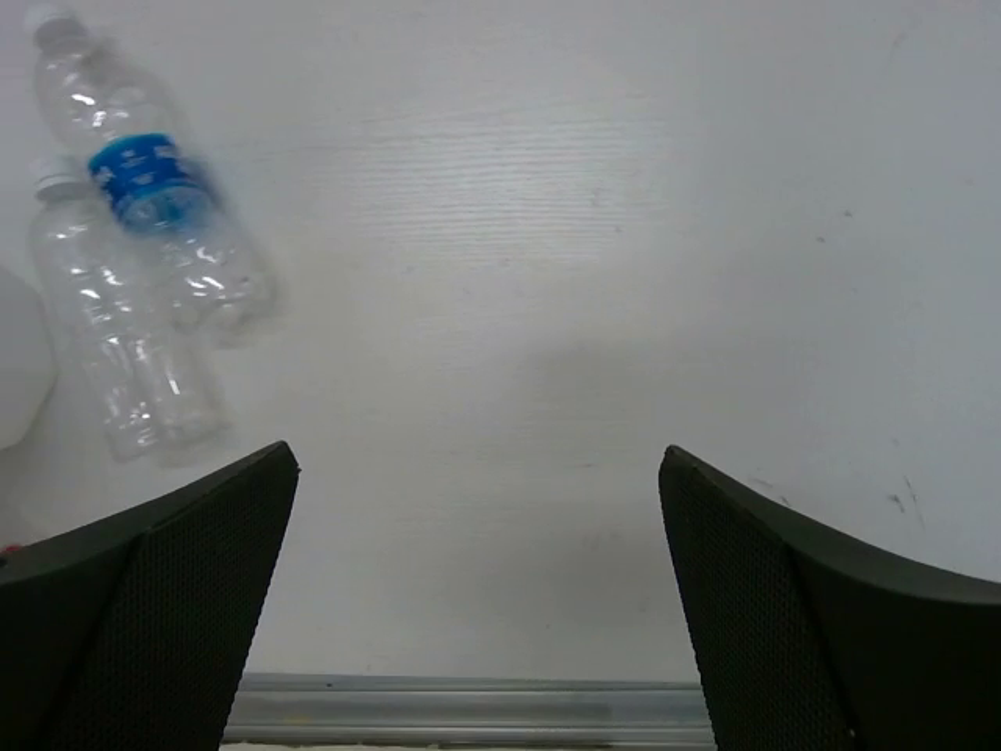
Operator: Guess the length of the bottle at pixel (x=154, y=395).
Robot: Approximately 225 mm.
Operator: Tell me the distance from the viewpoint to the bottle at pixel (x=154, y=395).
Robot: I'd estimate 451 mm.
